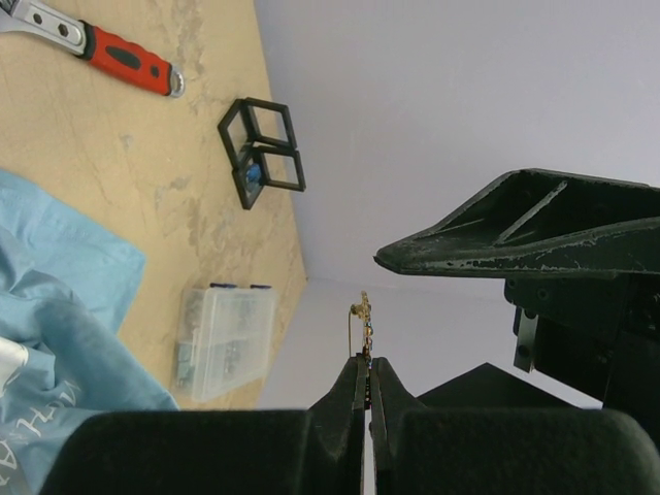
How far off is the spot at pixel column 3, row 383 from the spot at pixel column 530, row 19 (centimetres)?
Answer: 69.1 cm
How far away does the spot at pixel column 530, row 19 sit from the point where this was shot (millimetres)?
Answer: 594 mm
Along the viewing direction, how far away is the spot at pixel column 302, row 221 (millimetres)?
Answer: 933 mm
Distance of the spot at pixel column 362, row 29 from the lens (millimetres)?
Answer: 663 mm
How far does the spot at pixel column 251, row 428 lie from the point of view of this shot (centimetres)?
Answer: 3.3 cm
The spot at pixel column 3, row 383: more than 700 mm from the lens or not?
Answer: Nope
